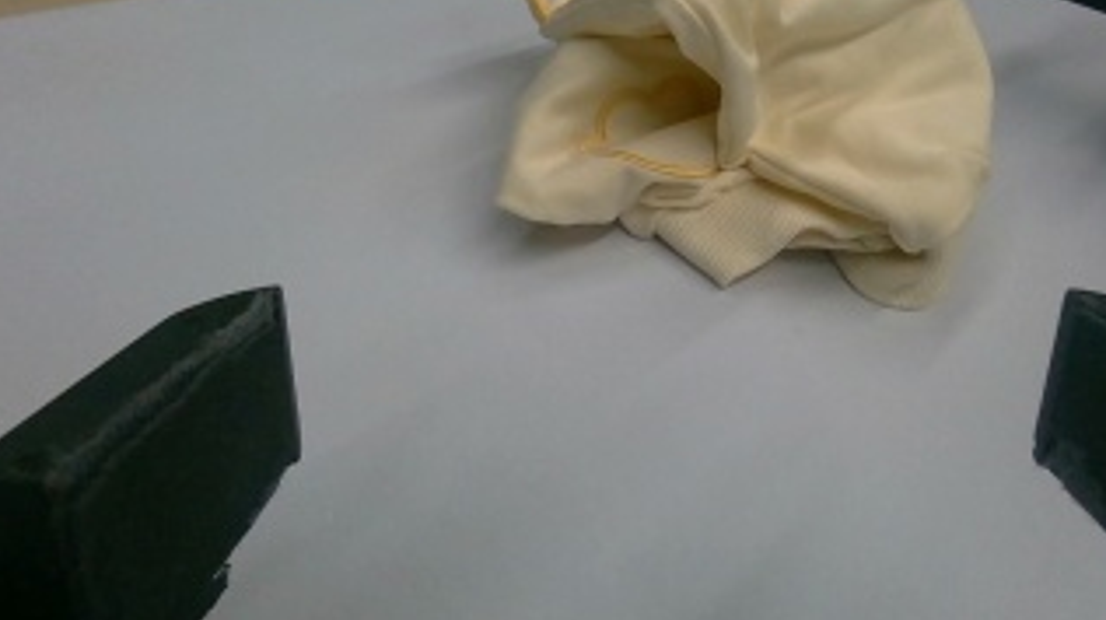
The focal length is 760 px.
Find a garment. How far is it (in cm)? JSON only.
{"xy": [757, 89], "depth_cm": 22.9}
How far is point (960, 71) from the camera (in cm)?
25.9
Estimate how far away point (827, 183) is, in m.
0.240
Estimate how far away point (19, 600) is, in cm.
5.4
